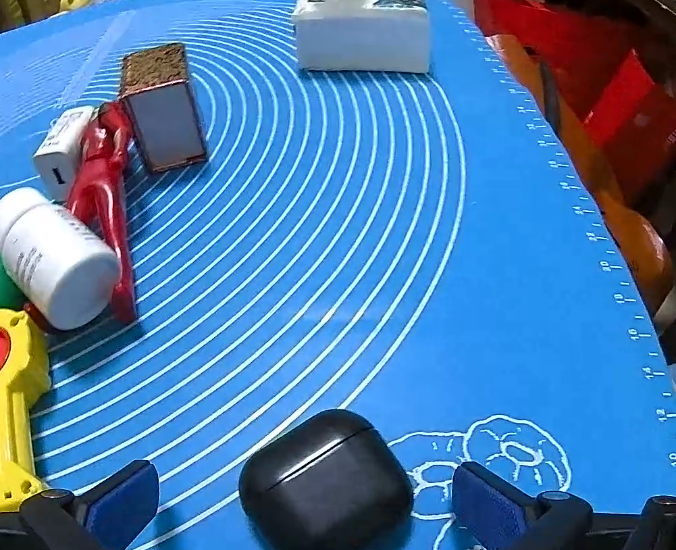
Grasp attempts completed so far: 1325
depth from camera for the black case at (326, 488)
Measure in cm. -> 13.4 cm
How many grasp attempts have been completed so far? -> 1325 grasp attempts
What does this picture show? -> A gripper's two fingers reach toward a small black case on a blue mat with white curved lines, with a white bottle, a red figure, a yellow object and some boxes nearby.
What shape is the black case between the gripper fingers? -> A rounded rectangle
